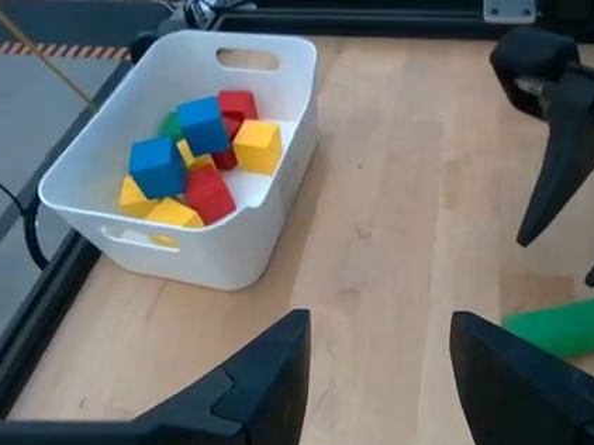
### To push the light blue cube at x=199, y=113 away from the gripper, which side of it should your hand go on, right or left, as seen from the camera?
right

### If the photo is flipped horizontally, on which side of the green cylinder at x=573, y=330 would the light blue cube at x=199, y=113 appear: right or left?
right

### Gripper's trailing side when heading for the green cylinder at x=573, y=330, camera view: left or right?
left

